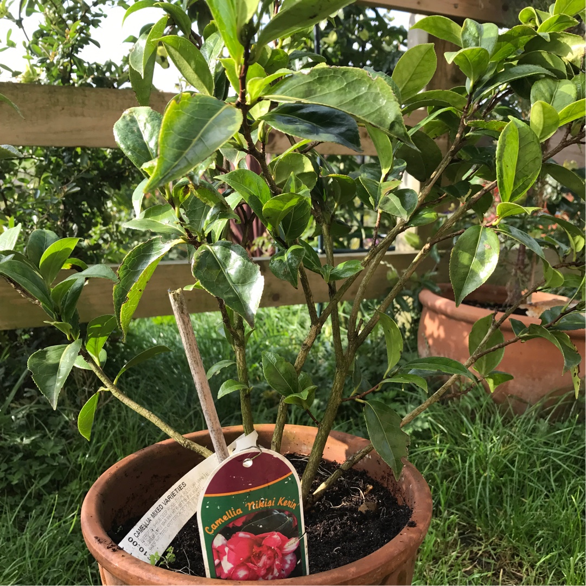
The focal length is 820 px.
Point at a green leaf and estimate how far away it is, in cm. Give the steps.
Location: (345, 96)
Edge pixels: (285, 79), (401, 113)
Span in pixels = √((401 − 285)² + (113 − 79)²) = 121 px
Physical span ≈ 7.4 cm
Distance = focal length × physical span ÷ span in pixels = 820 × 7.4 ÷ 121 = 50.1 cm
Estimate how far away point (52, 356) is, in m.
0.652
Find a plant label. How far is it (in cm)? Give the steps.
Location: (175, 507)
Edge pixels: (131, 554), (254, 431)
Span in pixels = √((254 − 131)² + (554 − 431)²) = 174 px
Physical span ≈ 14.8 cm
Distance = focal length × physical span ÷ span in pixels = 820 × 14.8 ÷ 174 = 69.7 cm
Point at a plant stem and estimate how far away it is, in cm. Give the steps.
Location: (143, 409)
Edge pixels: (80, 352), (206, 457)
Span in pixels = √((206 − 80)² + (457 − 352)²) = 164 px
Physical span ≈ 14.6 cm
Distance = focal length × physical span ÷ span in pixels = 820 × 14.6 ÷ 164 = 73.0 cm
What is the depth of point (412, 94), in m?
0.672
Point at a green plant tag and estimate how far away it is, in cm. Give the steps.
Location: (253, 518)
Edge pixels: (250, 449), (255, 579)
Span in pixels = √((255 − 250)² + (579 − 449)²) = 130 px
Physical span ≈ 10.4 cm
Distance = focal length × physical span ÷ span in pixels = 820 × 10.4 ÷ 130 = 65.6 cm
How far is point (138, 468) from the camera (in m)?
0.782
